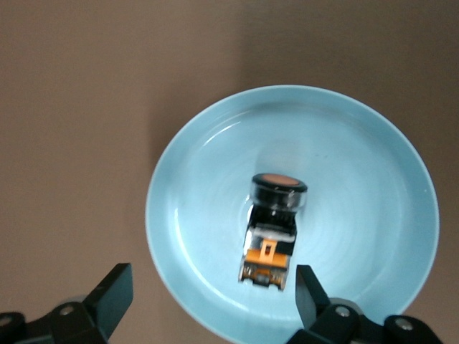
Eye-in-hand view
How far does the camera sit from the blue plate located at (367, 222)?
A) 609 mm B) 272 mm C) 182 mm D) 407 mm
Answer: C
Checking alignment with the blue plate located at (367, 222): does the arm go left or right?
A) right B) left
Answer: A
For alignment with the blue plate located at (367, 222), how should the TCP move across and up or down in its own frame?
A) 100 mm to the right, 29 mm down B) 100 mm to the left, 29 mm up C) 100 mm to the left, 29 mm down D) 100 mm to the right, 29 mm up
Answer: D
